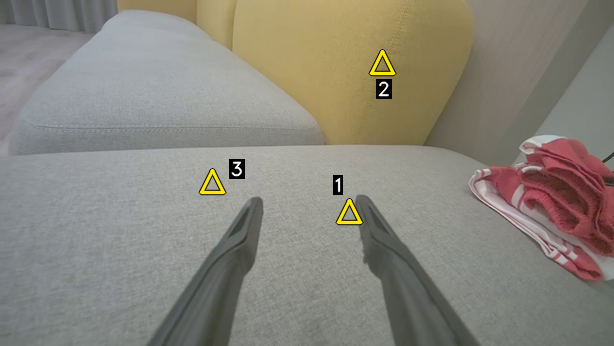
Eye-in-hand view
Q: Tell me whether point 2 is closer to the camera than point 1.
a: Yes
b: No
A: b
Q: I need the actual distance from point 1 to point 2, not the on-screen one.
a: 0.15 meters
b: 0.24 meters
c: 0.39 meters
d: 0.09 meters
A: c
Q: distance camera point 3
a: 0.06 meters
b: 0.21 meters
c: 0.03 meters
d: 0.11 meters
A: b
